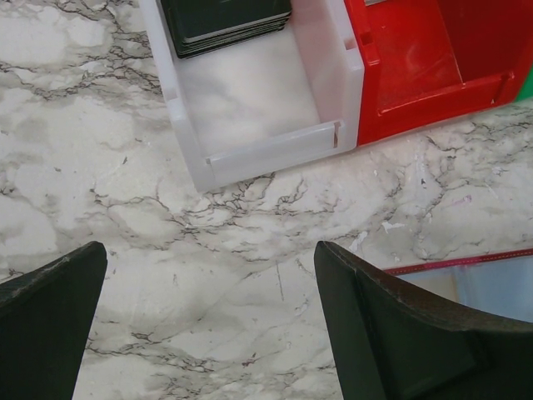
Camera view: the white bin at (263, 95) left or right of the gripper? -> right
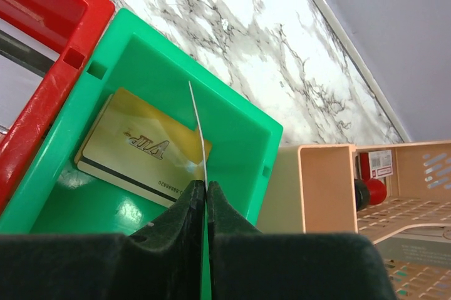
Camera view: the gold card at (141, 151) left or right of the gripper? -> left
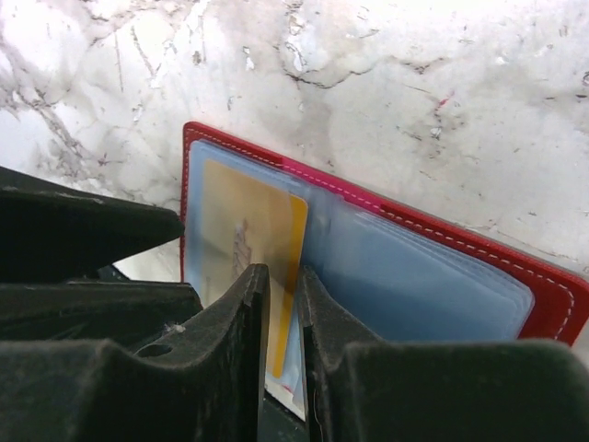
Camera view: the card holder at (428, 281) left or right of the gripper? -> right
